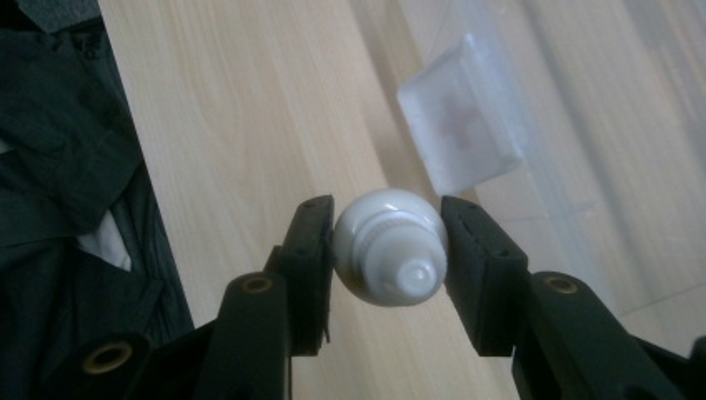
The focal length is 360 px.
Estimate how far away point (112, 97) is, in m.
0.348
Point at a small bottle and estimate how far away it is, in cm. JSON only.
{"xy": [390, 239], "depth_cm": 8.0}
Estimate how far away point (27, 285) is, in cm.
30.6
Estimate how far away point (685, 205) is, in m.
0.256
